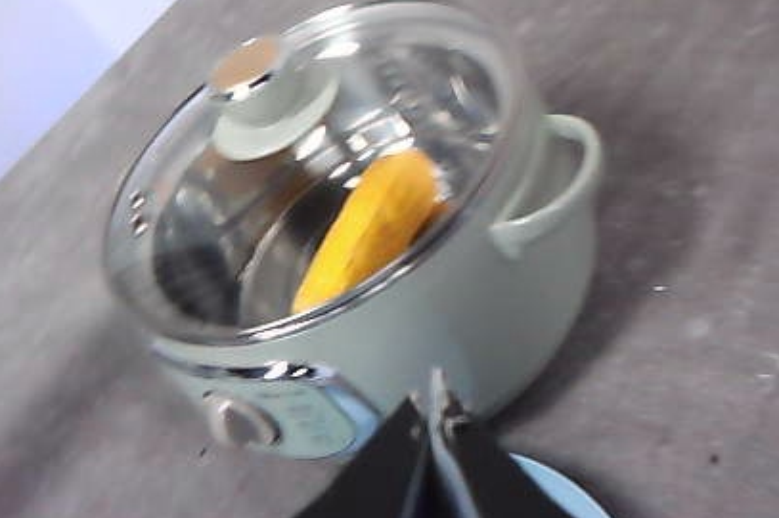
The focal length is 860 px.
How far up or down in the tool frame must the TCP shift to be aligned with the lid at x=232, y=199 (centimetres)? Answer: For the arm to point straight at the lid at x=232, y=199, its up/down shift in the gripper's own frame is 8 cm down.
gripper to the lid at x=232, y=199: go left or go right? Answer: To reach the lid at x=232, y=199, the hand has to go left.
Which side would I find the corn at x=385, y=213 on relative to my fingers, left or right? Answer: With the gripper as reference, the corn at x=385, y=213 sits to the left.
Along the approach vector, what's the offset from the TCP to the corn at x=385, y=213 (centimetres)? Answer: In the gripper's forward direction, the gap from the tips to the corn at x=385, y=213 measures 33 cm.
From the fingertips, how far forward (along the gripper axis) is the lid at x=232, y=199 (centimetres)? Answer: The gripper's remaining advance to be level with the lid at x=232, y=199 is 37 cm.
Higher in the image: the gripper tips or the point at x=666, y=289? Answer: In the image, the point at x=666, y=289 appears higher than the gripper tips.
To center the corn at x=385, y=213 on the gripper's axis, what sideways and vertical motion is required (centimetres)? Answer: Aligning the claw with the corn at x=385, y=213 in the gripper frame takes 2 cm left and 8 cm down.
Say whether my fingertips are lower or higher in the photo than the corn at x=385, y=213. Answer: In the photo, the fingertips appear lower than the corn at x=385, y=213.
